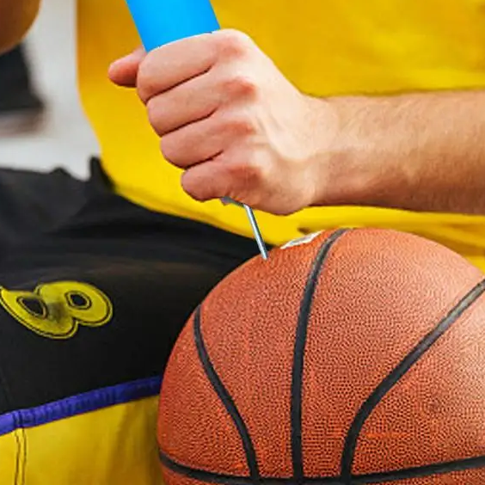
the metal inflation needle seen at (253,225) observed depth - 1.146 meters
